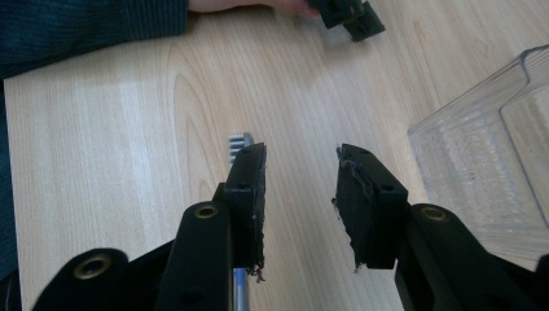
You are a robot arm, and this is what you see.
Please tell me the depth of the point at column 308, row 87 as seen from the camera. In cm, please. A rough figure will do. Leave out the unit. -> 24
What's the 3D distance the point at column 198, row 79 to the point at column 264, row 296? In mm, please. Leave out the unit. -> 172
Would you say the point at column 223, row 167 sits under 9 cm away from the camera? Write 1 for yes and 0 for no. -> 0
